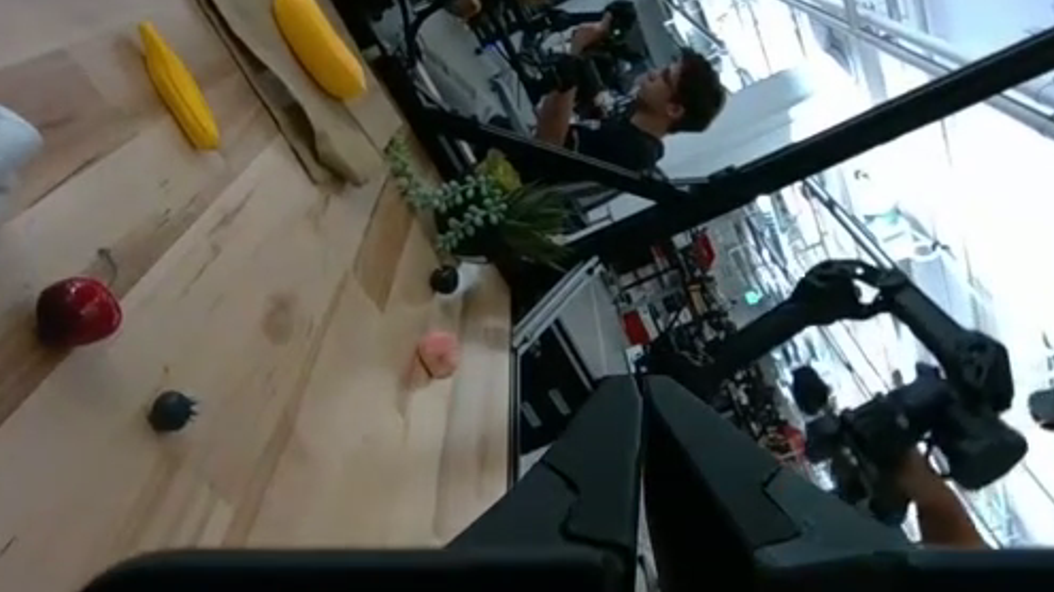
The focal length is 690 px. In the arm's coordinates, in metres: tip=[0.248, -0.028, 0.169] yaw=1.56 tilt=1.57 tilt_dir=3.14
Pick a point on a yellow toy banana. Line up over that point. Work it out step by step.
Yellow toy banana: at (173, 81)
Spot straight below the gripper: below the picture
Gap right in the picture ≈ -0.129 m
Gap up in the picture ≈ 0.261 m
Picture right, in the arm's axes = (cos(yaw), sin(yaw)) = (cos(1.56), sin(1.56)) = (0.011, 1.000)
Picture up, in the arm's axes = (-sin(yaw), cos(yaw)) = (-1.000, 0.011)
Move = gap right · picture right + gap up · picture up = -0.129 · (0.011, 1.000) + 0.261 · (-1.000, 0.011) = (-0.262, -0.126) m
Target = tip + move = (0.248, -0.028) + (-0.262, -0.126) = (-0.014, -0.154) m
Length of the move = √((-0.262)² + (-0.126)²) = 0.291 m
Already lined up (within 0.02 m)? 0.291 ≥ 0.02, so no
